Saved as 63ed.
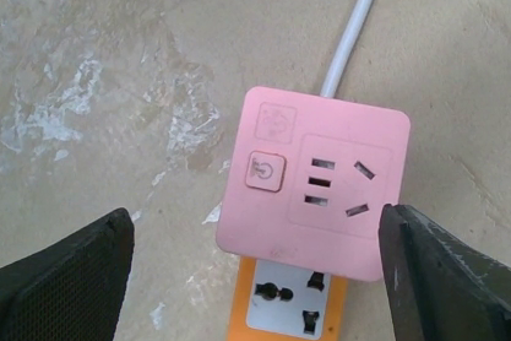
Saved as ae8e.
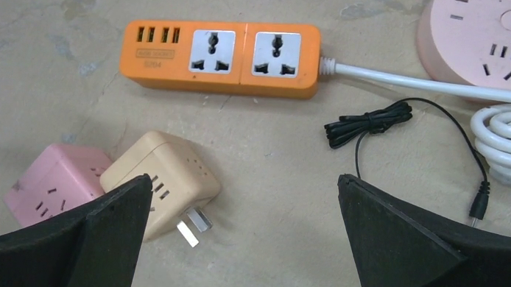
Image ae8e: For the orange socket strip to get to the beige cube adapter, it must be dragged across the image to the left.
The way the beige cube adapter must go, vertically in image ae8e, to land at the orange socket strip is up.
